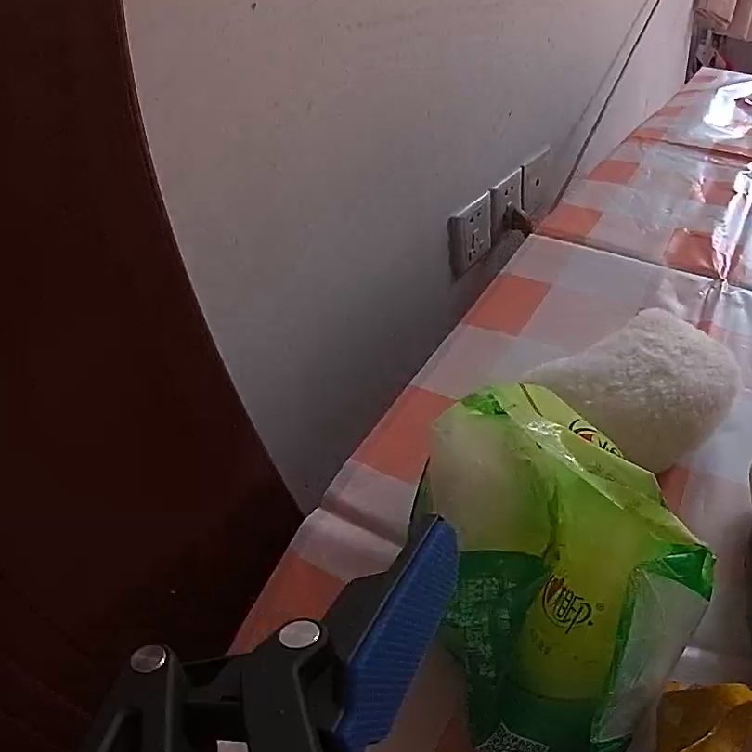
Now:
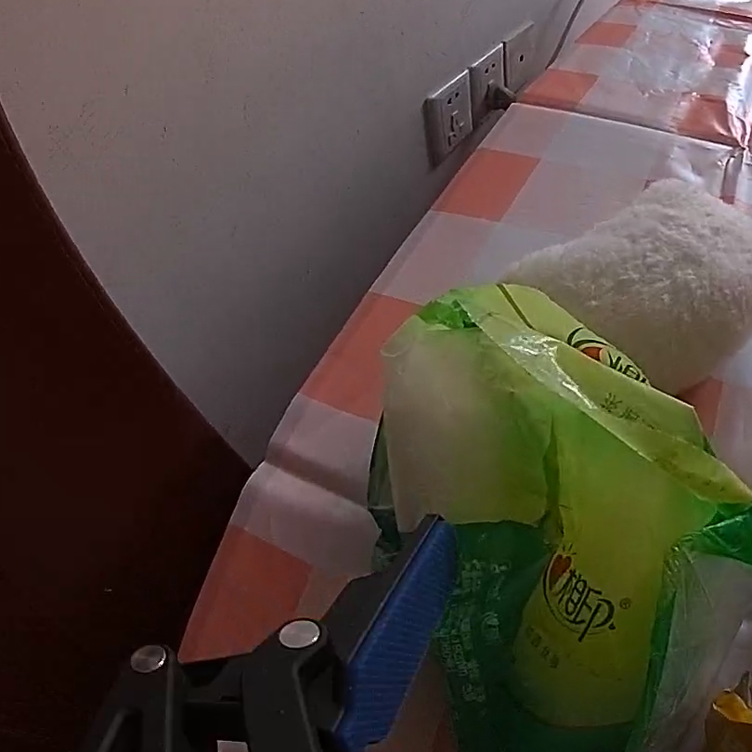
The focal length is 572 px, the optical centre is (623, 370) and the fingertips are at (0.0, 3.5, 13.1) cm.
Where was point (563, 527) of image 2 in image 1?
[559, 557]
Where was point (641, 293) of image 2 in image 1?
[624, 396]
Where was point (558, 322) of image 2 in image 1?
[562, 413]
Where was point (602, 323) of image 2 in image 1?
[595, 417]
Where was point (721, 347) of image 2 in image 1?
[686, 441]
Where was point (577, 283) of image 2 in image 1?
[577, 387]
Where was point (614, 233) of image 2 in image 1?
[606, 351]
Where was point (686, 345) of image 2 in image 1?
[658, 437]
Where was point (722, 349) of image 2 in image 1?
[687, 443]
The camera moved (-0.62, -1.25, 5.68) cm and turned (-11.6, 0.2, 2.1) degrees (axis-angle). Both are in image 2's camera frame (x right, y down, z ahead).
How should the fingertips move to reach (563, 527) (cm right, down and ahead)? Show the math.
In image 1: (559, 557)
Lens distortion: small
Without the rotation = (559, 557) rotated by (11.6, -0.2, -2.1) degrees = (564, 437)
Disparity in y = 437 − 527 = -90 px
Pixels from centre = 437 − 370 = 67 px
Depth = (focal length × move down − pixels from centre × move ahead) ÷ disparity = (572 × (-1.25) − 67 × 5.68) ÷ (-90) = (-715 − 380.56) ÷ (-90) = -1095.56 ÷ (-90) = 12.2 cm
Right of the camera ≈ -1.3 cm
Down from the camera ≈ 3.5 cm
From the fingertips = (right, down, depth) − fingertips = (-1.3, 3.5, 12.2) − (0.0, 3.5, 13.1) = (-1.3, 0.0, -0.9) cm
Would the fingertips close on that exact spot? yes
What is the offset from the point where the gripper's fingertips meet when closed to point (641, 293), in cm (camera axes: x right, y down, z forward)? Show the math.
In image 1: (624, 396)
Lens distortion: small
Without the rotation = (624, 396) rotated by (11.6, -0.2, -2.1) degrees = (621, 279)
Disparity in x = 621 − 641 = -20 px
Pixels from centre = 621 − 623 = -2 px
Depth = (focal length × move right − pixels from centre × move ahead) ÷ disparity = (572 × (-0.62) − (-2) × 5.68) ÷ (-20) = (-354.64 − (-11.36)) ÷ (-20) = -343.28 ÷ (-20) = 17.2 cm
Right of the camera = (x − centre x) × depth ÷ focal length = (641 − 623) × 17.2 ÷ 572 = 0.5 cm
Down from the camera = (y − centre y) × depth ÷ focal length = (293 − 370) × 17.2 ÷ 572 = -2.3 cm
From the fingertips = (right, down, depth) − fingertips = (0.5, -2.3, 17.2) − (0.0, 3.5, 13.1) = (0.5, -5.8, 4.1) cm
Would the fingertips close on that exact spot? no
